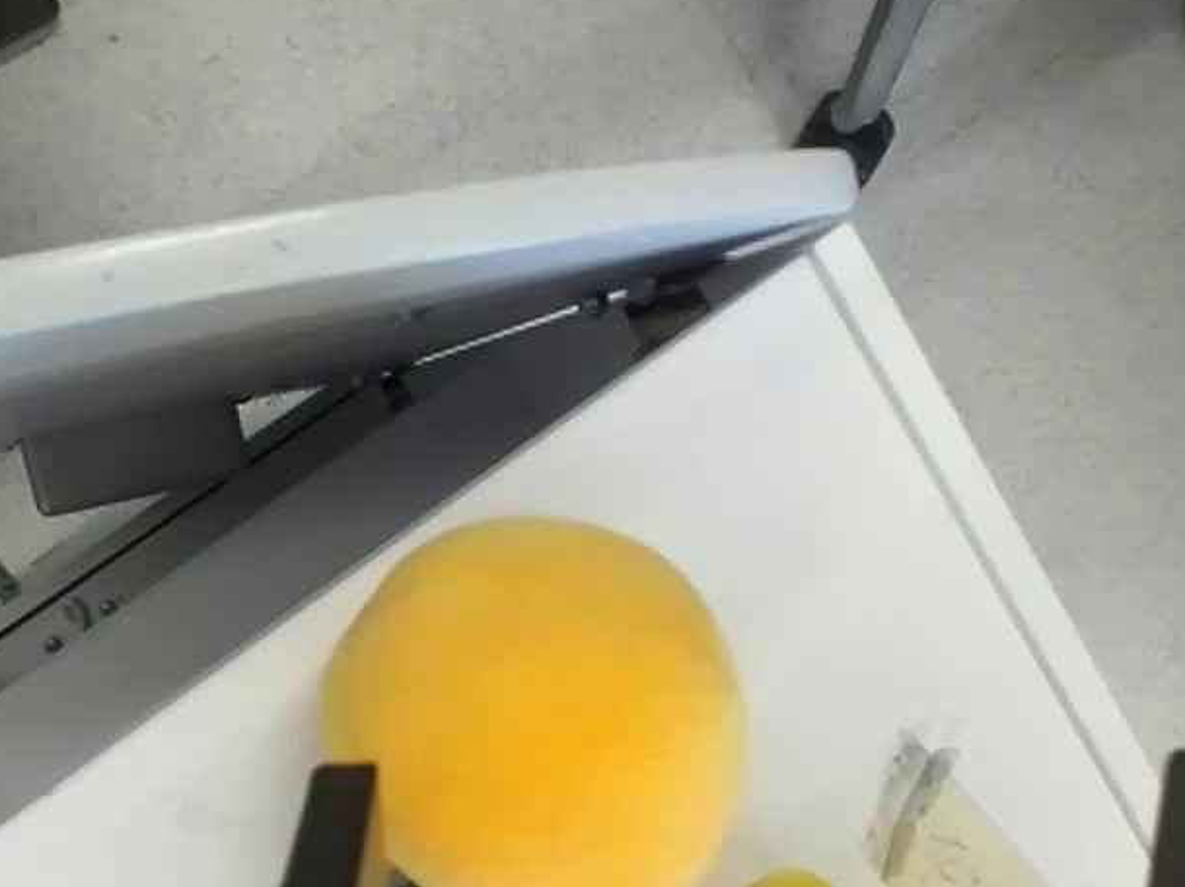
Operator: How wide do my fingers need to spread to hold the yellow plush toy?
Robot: 2.5 inches
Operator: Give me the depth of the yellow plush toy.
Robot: 7.9 inches
